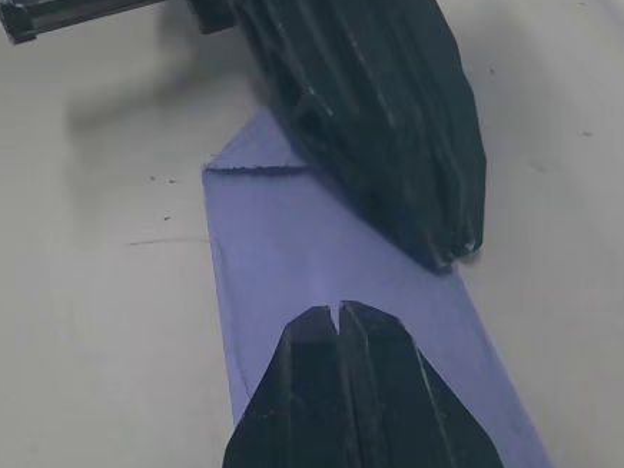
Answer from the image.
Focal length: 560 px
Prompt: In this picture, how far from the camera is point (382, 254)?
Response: ~116 mm

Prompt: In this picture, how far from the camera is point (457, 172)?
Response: ~107 mm

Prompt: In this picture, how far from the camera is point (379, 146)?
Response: ~105 mm

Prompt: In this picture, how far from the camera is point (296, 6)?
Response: ~106 mm

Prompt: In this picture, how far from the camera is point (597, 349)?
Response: ~110 mm

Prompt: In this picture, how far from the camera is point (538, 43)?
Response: ~161 mm

